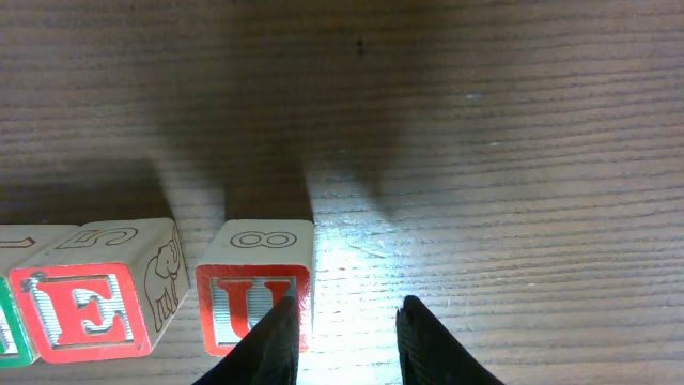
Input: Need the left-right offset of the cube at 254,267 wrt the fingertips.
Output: 0.9 inches to the left
